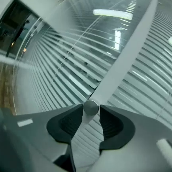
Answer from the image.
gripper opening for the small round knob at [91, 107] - 3 centimeters
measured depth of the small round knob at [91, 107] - 11 centimeters
